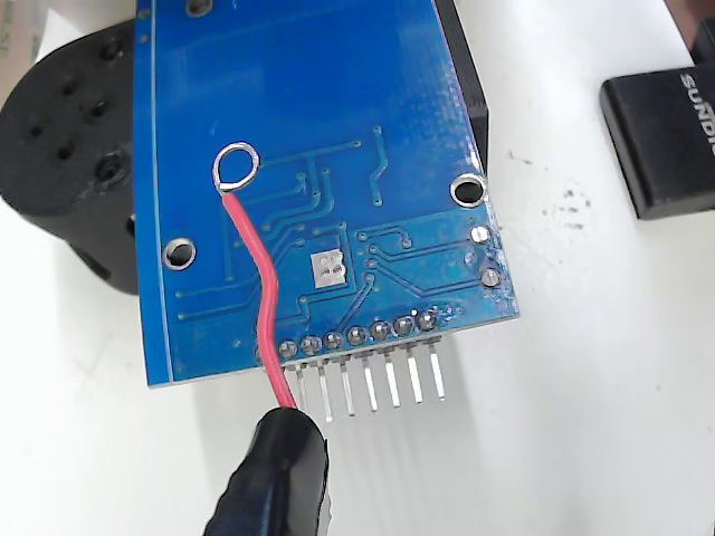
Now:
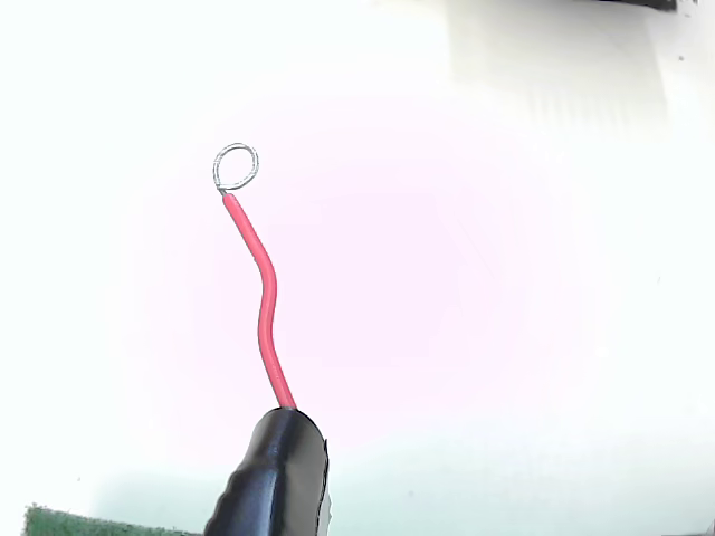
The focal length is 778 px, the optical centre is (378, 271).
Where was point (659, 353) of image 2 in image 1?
out of view
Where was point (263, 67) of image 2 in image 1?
[15, 443]
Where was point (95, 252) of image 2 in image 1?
out of view
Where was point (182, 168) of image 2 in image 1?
out of view
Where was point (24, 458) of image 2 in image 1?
out of view
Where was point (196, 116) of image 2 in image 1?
out of view
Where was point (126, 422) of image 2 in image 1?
out of view
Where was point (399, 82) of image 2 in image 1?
[142, 448]
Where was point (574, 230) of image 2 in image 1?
out of view
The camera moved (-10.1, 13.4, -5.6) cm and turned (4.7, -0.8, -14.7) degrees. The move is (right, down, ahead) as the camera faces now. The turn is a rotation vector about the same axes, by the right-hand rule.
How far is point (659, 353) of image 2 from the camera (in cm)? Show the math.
In image 1: out of view, so can't triangulate
Depth ≈ 24.5 cm
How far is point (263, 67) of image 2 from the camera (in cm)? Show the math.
In image 1: (15, 443)
Lens distortion: too large to triangulate
Depth ≈ 30.7 cm
